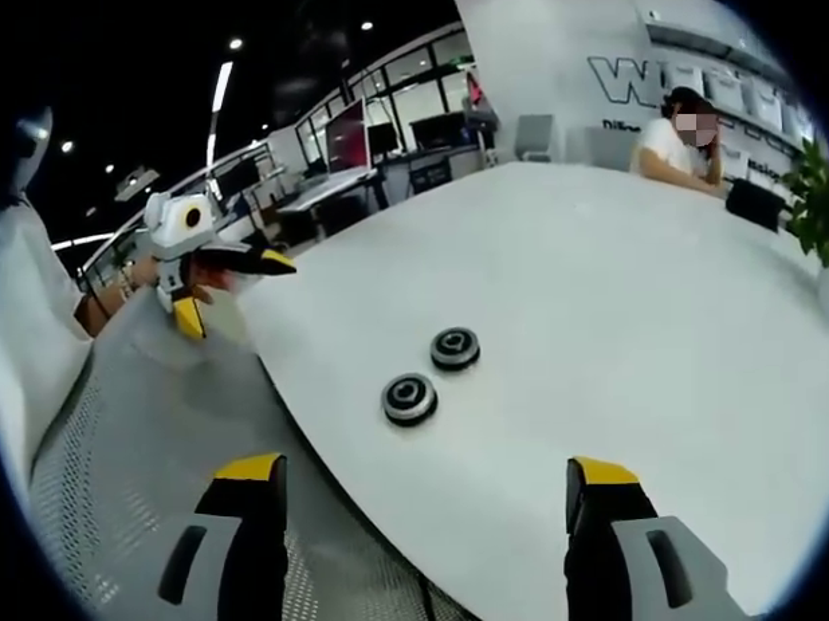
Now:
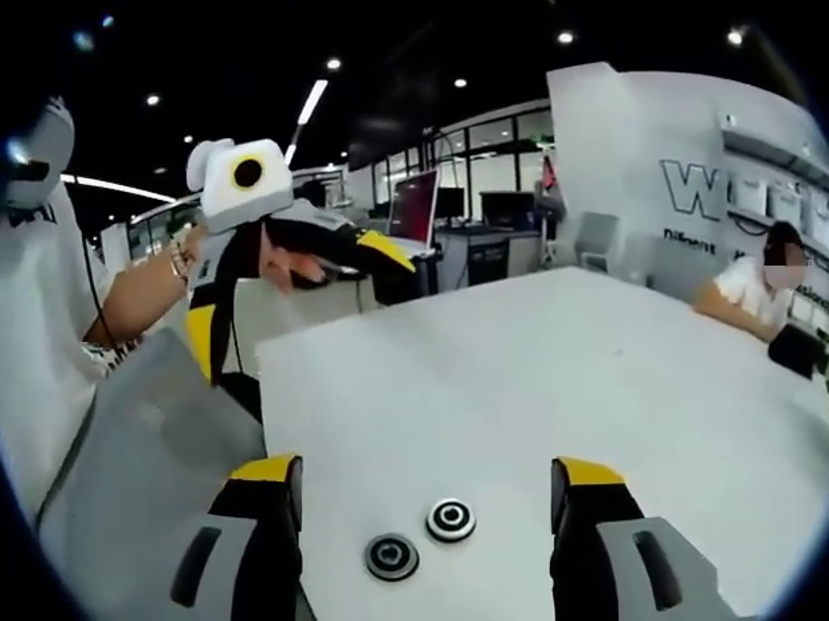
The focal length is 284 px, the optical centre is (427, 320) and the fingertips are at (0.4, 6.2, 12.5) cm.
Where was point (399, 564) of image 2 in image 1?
[416, 400]
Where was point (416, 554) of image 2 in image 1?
[431, 388]
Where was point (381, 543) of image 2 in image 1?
[396, 385]
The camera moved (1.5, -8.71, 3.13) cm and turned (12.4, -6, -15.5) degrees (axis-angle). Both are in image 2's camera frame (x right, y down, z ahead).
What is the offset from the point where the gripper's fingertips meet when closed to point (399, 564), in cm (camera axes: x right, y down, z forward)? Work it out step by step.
In image 1: (416, 400)
Lens distortion: too large to triangulate
Estimated depth ≈ 15.6 cm
Right of the camera ≈ -2.1 cm
Down from the camera ≈ 18.6 cm
Offset = (right, down, depth) − fingertips = (-2.1, 18.6, 15.6) − (0.4, 6.2, 12.5) = (-2.5, 12.4, 3.1) cm
Is that point where the fingertips would close? no
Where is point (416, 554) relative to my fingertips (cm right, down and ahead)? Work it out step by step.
In image 1: (431, 388)
Lens distortion: too large to triangulate
Estimated depth ≈ 16.9 cm
Right of the camera ≈ -0.9 cm
Down from the camera ≈ 18.6 cm
Offset = (right, down, depth) − fingertips = (-0.9, 18.6, 16.9) − (0.4, 6.2, 12.5) = (-1.3, 12.4, 4.4) cm
Is that point where the fingertips would close? no
